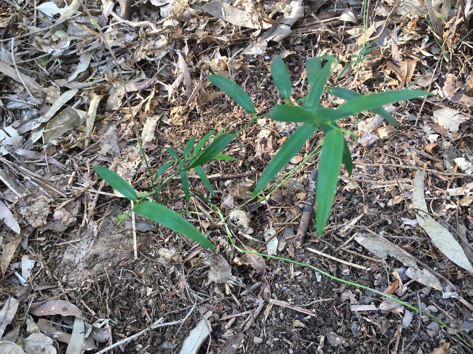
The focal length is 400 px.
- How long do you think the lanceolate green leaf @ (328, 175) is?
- about 6.1 cm
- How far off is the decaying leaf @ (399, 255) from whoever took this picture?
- about 33.5 cm
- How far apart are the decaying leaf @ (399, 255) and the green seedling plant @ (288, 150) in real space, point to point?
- about 16.1 cm
